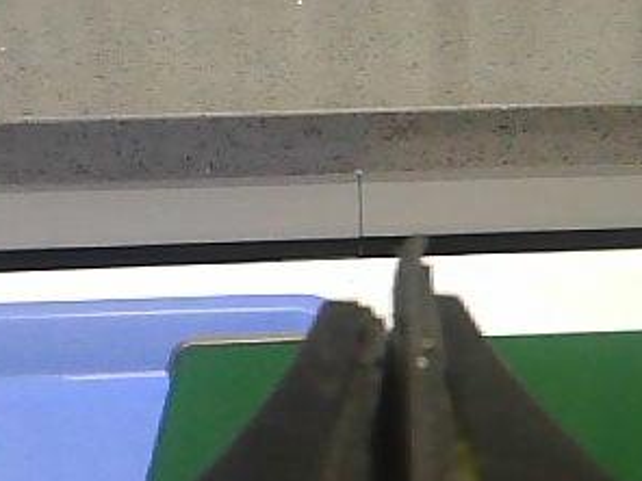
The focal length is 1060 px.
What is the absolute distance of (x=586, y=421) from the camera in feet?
1.31

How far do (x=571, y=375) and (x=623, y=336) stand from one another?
35 mm

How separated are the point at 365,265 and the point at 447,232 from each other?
0.173 feet

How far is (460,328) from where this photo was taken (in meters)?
0.11

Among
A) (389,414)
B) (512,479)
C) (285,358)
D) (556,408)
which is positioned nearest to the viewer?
(512,479)

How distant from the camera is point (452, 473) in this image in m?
0.08

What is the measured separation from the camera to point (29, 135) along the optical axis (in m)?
0.59

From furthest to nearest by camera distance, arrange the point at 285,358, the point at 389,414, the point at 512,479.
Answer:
the point at 285,358 > the point at 389,414 > the point at 512,479

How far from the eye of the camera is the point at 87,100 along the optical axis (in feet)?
2.00

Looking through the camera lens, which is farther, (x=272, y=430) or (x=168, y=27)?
(x=168, y=27)

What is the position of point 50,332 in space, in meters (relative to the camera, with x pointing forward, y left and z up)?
(0.538, 0.131, -0.044)

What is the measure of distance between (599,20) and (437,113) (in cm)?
18.4

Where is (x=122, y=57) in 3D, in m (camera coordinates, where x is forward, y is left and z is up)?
(0.665, 0.124, 0.115)

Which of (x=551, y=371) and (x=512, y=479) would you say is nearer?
(x=512, y=479)

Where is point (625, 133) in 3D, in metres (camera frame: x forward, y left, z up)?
(0.588, -0.172, 0.060)

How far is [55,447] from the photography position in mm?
501

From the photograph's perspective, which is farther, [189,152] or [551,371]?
[189,152]

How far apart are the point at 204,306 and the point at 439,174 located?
0.515 ft

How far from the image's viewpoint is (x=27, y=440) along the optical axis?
50.7 cm

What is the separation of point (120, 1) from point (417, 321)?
2.285ft

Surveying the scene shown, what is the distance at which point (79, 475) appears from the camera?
1.590ft

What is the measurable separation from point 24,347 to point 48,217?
0.11 metres

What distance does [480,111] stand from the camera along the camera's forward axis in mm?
583
